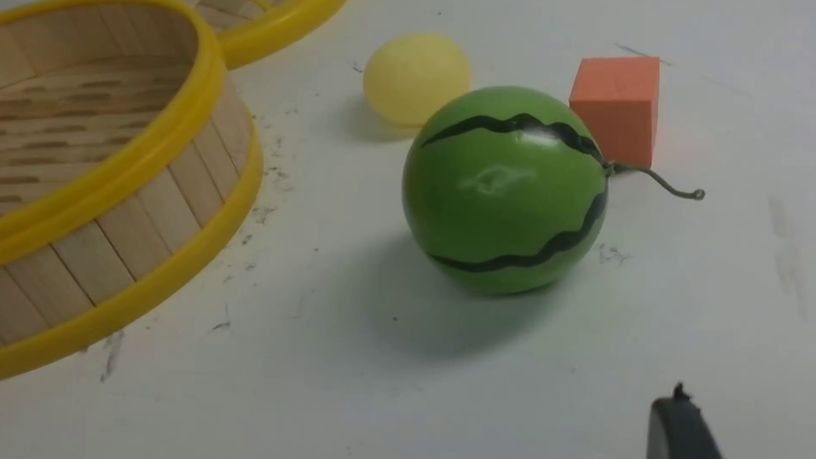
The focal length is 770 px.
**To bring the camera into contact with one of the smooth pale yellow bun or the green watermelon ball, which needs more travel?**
the smooth pale yellow bun

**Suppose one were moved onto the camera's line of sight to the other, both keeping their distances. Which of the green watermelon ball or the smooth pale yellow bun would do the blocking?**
the green watermelon ball

